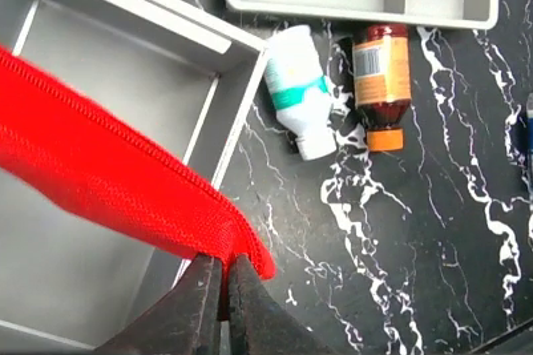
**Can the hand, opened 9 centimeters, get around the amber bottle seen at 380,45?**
Yes

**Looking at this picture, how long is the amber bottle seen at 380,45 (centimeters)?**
9.8

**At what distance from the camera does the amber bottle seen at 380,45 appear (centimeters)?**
40.5

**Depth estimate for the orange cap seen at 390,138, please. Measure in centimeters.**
42.2

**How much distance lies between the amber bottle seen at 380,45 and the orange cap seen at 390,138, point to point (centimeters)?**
7.4

